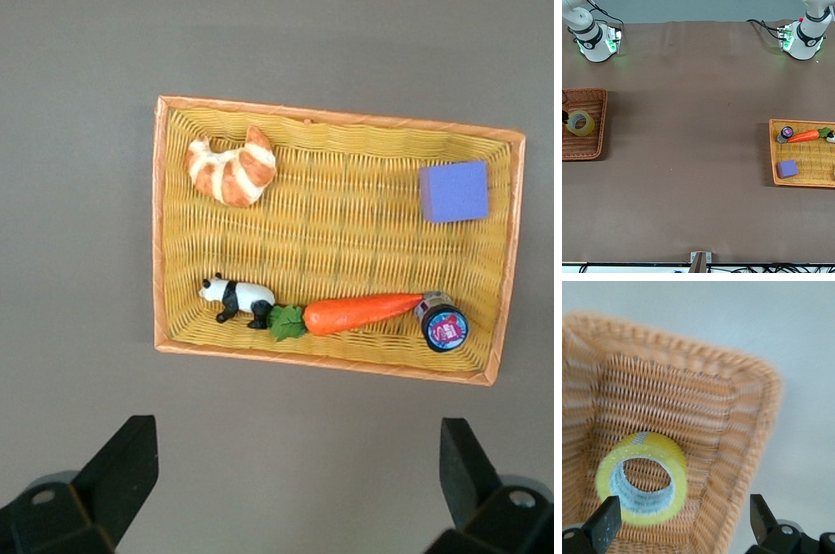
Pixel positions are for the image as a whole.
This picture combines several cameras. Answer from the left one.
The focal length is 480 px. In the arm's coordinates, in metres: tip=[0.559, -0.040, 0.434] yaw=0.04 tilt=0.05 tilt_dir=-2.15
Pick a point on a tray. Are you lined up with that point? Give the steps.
Tray: at (339, 234)
Where the gripper would land: (330, 271)
Error right in the picture ≈ 0.012 m
Error up in the picture ≈ 0.045 m
Picture right, in the arm's axes = (cos(yaw), sin(yaw)) = (cos(0.04), sin(0.04)) = (0.999, 0.040)
Picture up, in the arm's axes = (-sin(yaw), cos(yaw)) = (-0.040, 0.999)
Move = error right · picture right + error up · picture up = 0.012 · (0.999, 0.040) + 0.045 · (-0.040, 0.999) = (0.010, 0.045) m
Goal = tip + move = (0.559, -0.040) + (0.010, 0.045) = (0.569, 0.005) m
Length of the move = √(0.010² + 0.045²) = 0.046 m
Lined up (within 0.02 m)? 0.046 ≥ 0.02, so no
